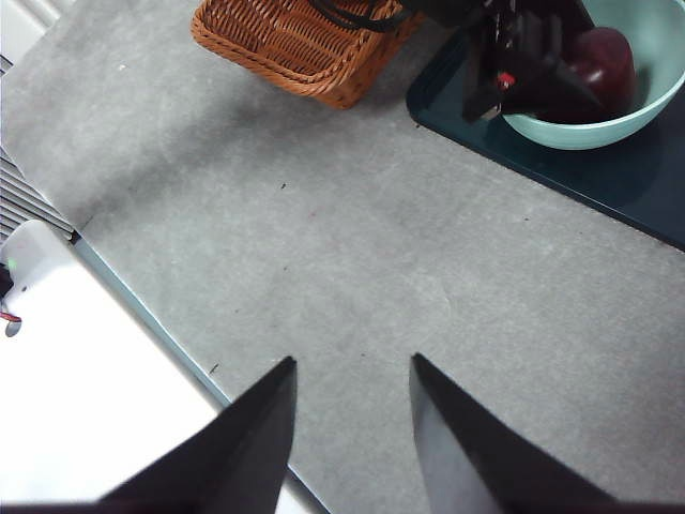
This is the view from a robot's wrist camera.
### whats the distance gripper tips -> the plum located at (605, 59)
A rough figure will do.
26 centimetres

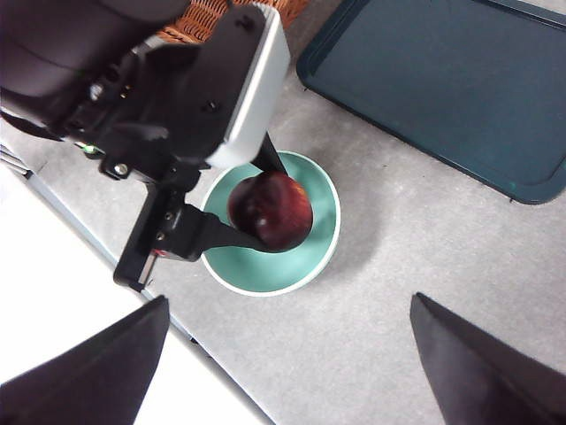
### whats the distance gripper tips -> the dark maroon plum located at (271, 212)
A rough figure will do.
14 centimetres

